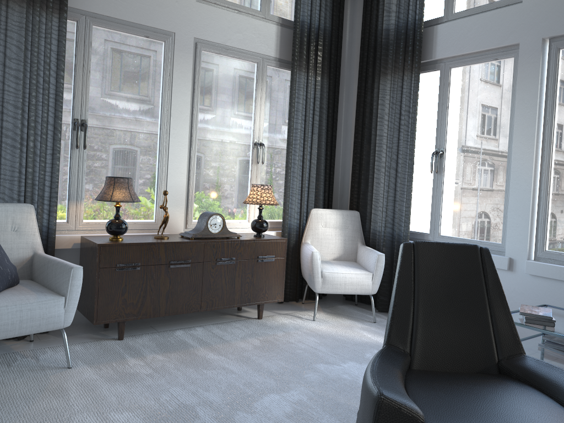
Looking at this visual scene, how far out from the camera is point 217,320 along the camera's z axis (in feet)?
11.7

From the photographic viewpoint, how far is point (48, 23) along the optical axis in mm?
2970

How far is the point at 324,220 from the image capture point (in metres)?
4.18

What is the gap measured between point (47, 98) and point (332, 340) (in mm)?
2382

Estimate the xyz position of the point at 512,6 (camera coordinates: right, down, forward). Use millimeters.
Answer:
(1607, -1294, 3402)

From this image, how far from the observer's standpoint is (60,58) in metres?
3.02

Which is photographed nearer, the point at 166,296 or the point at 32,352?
the point at 32,352

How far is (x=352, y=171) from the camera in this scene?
4.48 meters

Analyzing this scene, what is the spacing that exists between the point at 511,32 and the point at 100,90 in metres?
2.87

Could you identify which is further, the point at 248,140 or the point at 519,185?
the point at 248,140

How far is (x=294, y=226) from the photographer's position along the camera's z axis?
421 cm

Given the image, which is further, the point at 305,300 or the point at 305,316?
the point at 305,300

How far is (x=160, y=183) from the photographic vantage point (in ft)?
11.8

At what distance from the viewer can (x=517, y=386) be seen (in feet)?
5.69

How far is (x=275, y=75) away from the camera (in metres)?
4.18

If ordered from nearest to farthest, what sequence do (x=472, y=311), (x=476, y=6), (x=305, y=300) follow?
(x=472, y=311)
(x=476, y=6)
(x=305, y=300)

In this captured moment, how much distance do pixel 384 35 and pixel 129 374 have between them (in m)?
3.30

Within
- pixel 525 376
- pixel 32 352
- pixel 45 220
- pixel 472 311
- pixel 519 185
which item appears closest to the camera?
pixel 525 376

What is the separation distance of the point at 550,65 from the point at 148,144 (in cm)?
280

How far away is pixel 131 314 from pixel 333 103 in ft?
8.36

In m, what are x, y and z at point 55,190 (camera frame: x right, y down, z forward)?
(-1.41, -0.01, 3.03)

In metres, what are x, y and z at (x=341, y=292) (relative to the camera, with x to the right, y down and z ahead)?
(0.45, 0.77, 3.71)

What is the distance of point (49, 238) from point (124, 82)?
1.18 m
